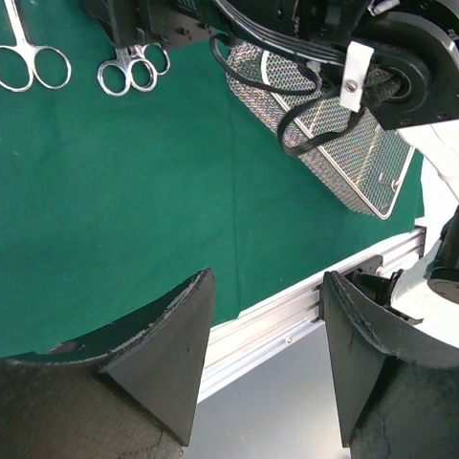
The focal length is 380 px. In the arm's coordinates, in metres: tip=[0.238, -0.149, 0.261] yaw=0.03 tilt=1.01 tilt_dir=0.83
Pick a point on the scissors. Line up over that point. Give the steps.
Scissors: at (128, 56)
Going straight down, the gripper lands at: (59, 207)
Offset right in the image ~ 0.068 m
Offset up in the image ~ 0.126 m
Image right, in the arm's axes = (cos(yaw), sin(yaw)) = (cos(0.03), sin(0.03)) = (1.000, 0.030)
Image up, in the arm's axes = (-sin(yaw), cos(yaw)) = (-0.030, 1.000)
Move = offset right * image right + offset up * image up = 0.068 * (1.000, 0.030) + 0.126 * (-0.030, 1.000) = (0.064, 0.128) m
Goal = tip + move = (0.238, -0.149) + (0.064, 0.128) = (0.302, -0.021) m
Length of the move = sqrt(0.064**2 + 0.128**2) = 0.143 m
Already lined up (within 0.02 m)? 0.143 >= 0.02, so no
